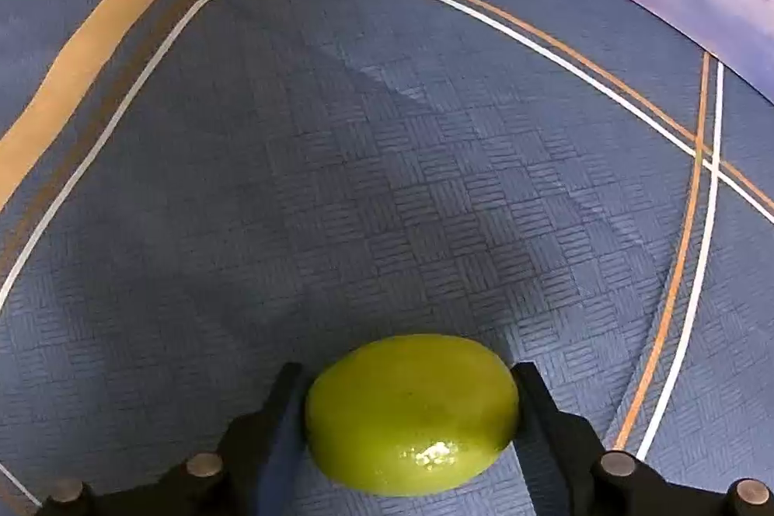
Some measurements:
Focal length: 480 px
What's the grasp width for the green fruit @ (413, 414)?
46 mm
